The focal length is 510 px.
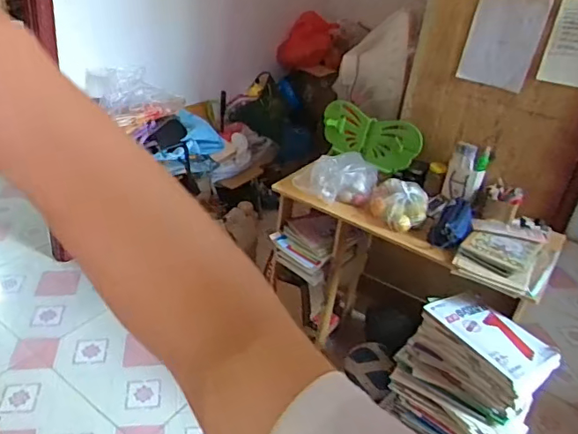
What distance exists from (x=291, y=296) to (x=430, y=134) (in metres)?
0.839

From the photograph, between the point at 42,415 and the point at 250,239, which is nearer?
the point at 42,415

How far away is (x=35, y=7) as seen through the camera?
196.8cm

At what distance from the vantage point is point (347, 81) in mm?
2327

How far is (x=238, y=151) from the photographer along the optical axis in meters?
2.828

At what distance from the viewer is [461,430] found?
147.2 cm

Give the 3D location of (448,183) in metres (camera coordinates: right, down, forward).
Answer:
(0.567, -0.120, 1.836)

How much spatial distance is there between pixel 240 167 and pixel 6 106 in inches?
104.57

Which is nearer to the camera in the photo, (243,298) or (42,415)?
(243,298)

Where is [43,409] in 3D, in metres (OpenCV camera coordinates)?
(-0.895, 0.700, 1.829)

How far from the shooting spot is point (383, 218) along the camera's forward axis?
1.705 metres

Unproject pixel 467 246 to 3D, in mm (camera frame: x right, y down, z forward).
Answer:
(526, 85, 1541)

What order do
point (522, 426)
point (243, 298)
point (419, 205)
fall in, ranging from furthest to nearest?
1. point (419, 205)
2. point (522, 426)
3. point (243, 298)

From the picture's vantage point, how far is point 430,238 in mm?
1619

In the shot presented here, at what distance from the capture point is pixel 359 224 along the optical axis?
1.704 metres

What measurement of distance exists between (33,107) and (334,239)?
1.687 meters

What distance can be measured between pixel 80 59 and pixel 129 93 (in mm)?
420

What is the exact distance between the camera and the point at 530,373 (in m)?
1.400

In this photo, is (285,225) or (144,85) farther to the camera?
(144,85)

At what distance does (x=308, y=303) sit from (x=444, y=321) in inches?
26.79

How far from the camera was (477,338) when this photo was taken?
4.627ft

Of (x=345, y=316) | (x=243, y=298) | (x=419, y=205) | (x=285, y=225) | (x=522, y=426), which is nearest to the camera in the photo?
(x=243, y=298)

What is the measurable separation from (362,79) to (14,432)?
76.52 inches
